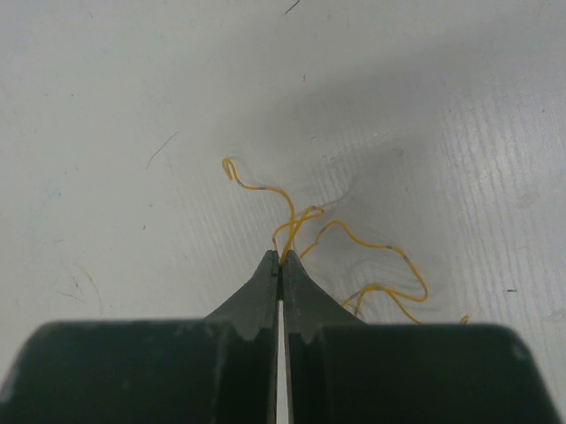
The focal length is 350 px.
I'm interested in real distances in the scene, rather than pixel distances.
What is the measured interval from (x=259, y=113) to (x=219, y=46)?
43 millimetres

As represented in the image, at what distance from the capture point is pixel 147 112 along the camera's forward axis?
210 mm

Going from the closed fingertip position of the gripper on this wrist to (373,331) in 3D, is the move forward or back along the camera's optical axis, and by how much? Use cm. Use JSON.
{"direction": "back", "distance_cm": 11.6}

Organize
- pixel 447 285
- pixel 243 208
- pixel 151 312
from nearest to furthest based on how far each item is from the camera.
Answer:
1. pixel 447 285
2. pixel 243 208
3. pixel 151 312

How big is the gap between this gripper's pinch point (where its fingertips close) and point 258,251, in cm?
5.3

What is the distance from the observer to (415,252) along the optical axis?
17.2cm

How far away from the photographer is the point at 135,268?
23.6 cm

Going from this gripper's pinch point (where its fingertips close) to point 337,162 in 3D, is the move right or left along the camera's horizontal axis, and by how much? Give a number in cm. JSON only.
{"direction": "right", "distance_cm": 2.9}

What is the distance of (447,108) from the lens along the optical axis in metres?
0.156

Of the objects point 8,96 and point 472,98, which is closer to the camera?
point 472,98

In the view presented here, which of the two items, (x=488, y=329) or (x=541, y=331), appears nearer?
(x=488, y=329)

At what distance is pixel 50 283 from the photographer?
0.880ft

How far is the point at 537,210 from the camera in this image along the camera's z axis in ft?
0.496

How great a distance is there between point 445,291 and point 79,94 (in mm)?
251

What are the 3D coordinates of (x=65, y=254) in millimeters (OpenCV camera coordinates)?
(-164, 29, 257)

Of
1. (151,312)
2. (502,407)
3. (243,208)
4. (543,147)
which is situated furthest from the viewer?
(151,312)

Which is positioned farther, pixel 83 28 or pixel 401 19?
pixel 83 28

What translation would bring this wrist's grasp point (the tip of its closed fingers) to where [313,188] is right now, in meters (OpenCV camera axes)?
(0.017, -0.033, 0.034)

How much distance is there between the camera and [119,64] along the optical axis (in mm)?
210

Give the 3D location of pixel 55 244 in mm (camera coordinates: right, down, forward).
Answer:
(-173, 21, 258)

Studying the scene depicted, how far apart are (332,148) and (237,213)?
0.216 ft

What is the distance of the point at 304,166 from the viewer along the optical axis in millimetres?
183

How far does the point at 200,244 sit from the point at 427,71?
155mm

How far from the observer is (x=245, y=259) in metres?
0.205

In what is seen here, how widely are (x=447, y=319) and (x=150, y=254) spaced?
7.15 inches

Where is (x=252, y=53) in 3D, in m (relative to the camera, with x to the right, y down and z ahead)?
(-0.017, -0.086, 0.181)

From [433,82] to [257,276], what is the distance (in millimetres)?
120
